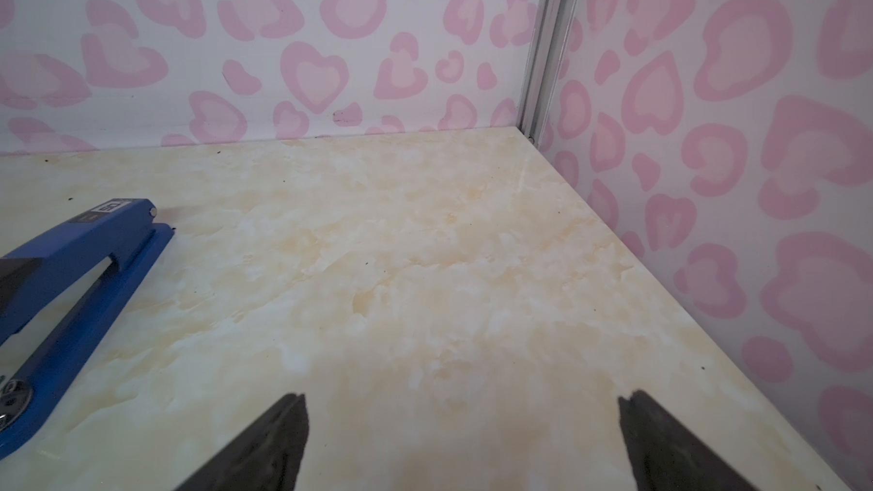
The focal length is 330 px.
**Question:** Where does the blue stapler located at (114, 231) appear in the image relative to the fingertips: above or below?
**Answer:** above

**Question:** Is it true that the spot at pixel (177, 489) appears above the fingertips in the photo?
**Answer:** no

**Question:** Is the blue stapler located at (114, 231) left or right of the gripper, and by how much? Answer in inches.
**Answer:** left: 9.0 inches

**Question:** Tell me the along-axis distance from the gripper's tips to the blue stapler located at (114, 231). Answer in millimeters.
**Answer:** 132 millimeters

